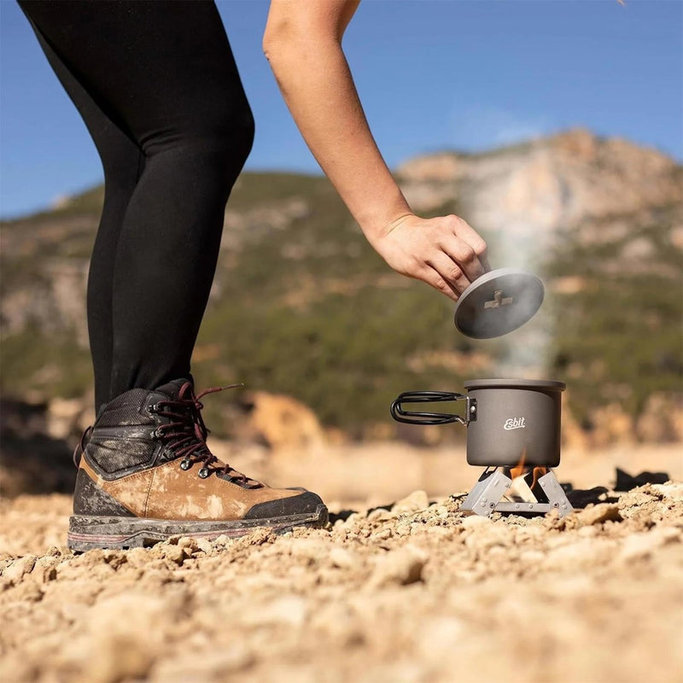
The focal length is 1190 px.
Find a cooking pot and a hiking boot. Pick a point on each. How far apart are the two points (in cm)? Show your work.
Cooking pot: pixel (499, 420), depth ≈ 135.4 cm
Hiking boot: pixel (168, 479), depth ≈ 136.5 cm
Offset across the image ≈ 38.3 cm
Depth offset = 136.5 - 135.4 = 1.1 cm
Straight-line distance = sqrt(offset across the image^2 + depth offset^2) = sqrt(38.3^2 + 1.1^2) = 38.3 cm
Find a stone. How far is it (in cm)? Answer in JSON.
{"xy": [399, 567], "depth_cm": 102.1}
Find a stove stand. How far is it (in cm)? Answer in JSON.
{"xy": [501, 486], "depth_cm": 135.5}
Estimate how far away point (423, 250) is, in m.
1.275
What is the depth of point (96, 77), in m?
1.344
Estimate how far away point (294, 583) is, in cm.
104.1
